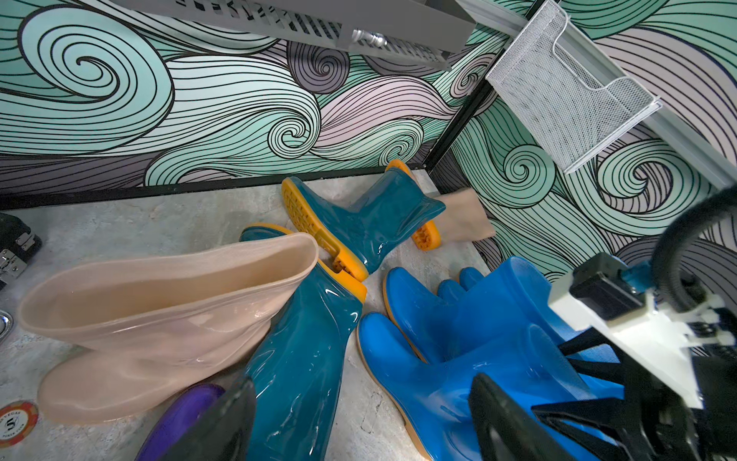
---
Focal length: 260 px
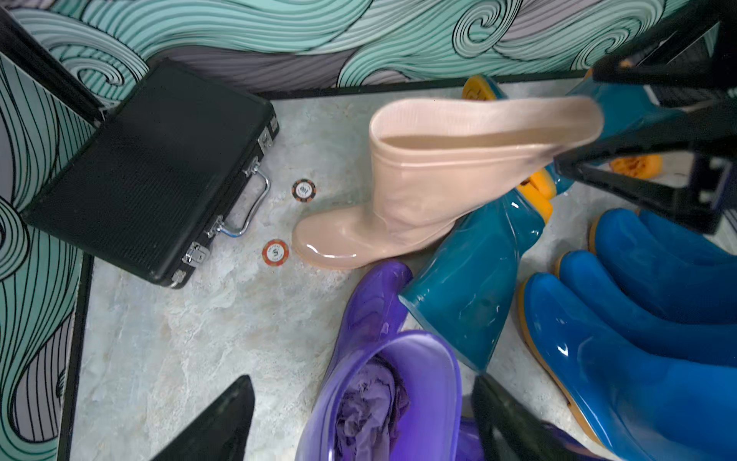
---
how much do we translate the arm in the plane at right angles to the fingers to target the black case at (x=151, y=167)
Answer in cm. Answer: left by 30.3cm / up by 0.2cm
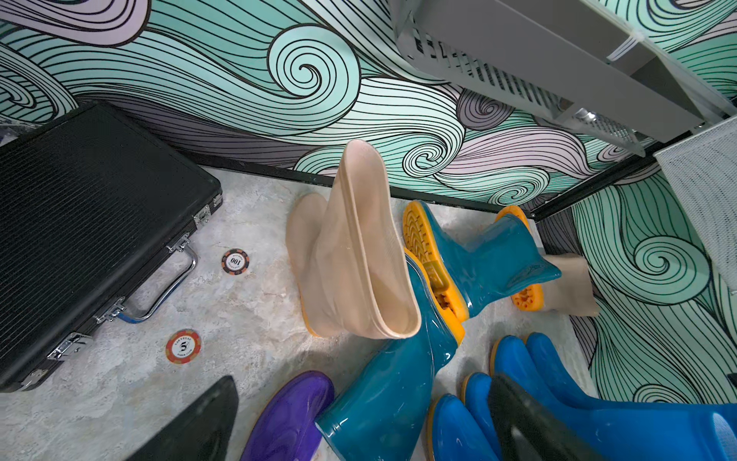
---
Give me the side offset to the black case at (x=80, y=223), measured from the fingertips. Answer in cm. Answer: left by 34.4cm
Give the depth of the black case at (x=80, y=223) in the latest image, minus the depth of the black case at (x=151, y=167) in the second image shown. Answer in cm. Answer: -5.6cm
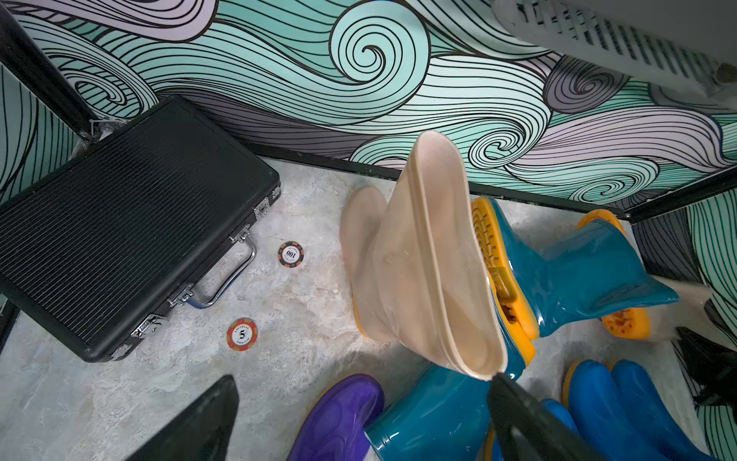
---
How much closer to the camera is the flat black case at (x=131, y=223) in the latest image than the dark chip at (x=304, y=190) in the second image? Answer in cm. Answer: 11.5cm
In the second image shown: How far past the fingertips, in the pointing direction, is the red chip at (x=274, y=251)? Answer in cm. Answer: 29.2cm
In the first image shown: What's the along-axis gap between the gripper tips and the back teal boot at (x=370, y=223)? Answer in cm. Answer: 42.1cm
